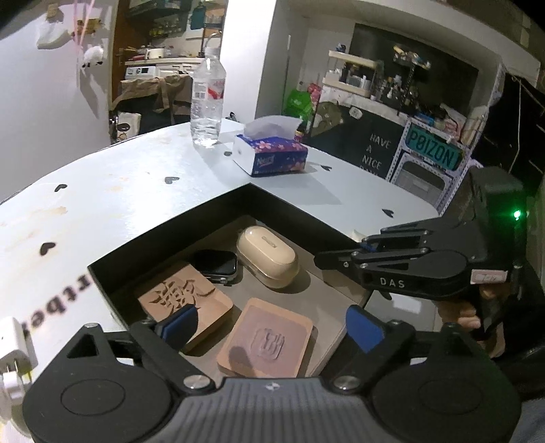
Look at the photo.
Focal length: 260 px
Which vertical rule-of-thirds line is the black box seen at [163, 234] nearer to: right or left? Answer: left
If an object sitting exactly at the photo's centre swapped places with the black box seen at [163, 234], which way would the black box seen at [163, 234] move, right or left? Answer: right
